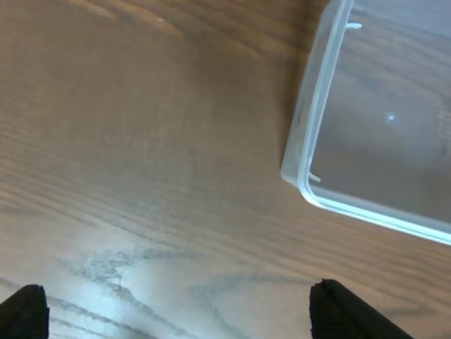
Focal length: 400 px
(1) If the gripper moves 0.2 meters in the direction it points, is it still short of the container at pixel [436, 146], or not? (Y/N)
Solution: Y
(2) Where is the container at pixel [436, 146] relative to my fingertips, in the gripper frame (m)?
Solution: 0.221 meters to the right, 0.077 meters down and 0.261 meters forward
